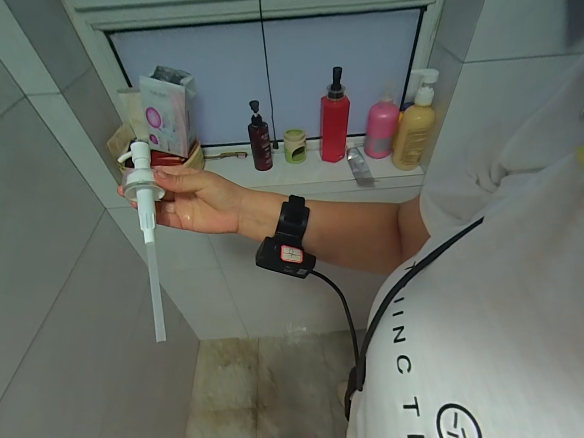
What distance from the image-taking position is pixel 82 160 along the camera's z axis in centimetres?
68.9

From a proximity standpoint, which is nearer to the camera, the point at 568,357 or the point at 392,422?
the point at 568,357

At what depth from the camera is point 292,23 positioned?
0.654m

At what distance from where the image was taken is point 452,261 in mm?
189

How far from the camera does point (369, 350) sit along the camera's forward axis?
234 mm

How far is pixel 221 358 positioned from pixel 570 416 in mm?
1389

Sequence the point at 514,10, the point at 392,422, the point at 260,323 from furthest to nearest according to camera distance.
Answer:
the point at 260,323
the point at 514,10
the point at 392,422

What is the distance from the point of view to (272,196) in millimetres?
382

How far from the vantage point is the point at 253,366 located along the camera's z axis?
1.312 metres

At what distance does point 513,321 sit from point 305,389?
1.263m

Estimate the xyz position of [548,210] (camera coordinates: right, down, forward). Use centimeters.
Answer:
(13.3, -0.4, 15.3)

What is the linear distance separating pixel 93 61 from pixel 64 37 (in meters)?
0.069

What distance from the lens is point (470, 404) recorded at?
0.156 metres

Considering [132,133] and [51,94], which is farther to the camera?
[132,133]

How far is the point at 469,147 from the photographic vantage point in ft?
2.185

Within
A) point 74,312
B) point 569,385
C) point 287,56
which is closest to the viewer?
point 569,385

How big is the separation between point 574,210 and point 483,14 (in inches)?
19.51

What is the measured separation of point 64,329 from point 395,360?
731 mm

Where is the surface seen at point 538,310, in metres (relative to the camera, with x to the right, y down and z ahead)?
(0.123, 0.045, 0.147)

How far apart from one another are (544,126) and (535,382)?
5.57 inches

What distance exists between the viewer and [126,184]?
327 mm

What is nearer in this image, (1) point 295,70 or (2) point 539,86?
(2) point 539,86

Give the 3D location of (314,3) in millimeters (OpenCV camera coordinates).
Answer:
(45, -425, 580)
